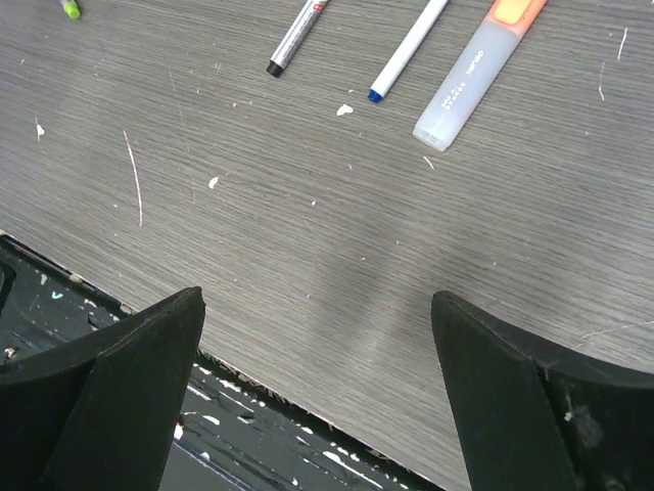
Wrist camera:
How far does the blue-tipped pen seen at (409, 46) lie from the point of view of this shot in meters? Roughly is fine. 0.24 m
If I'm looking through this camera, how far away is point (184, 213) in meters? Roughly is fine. 0.30 m
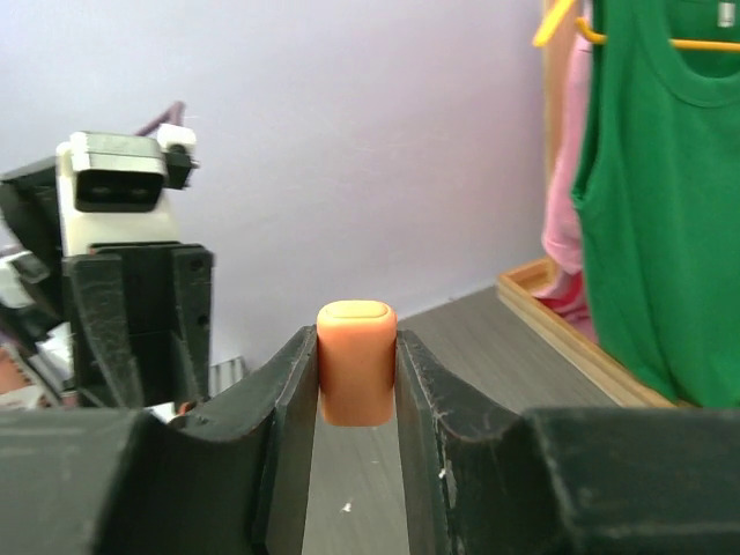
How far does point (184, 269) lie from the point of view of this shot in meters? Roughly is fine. 0.25 m
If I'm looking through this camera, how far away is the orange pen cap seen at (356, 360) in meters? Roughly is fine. 0.13 m
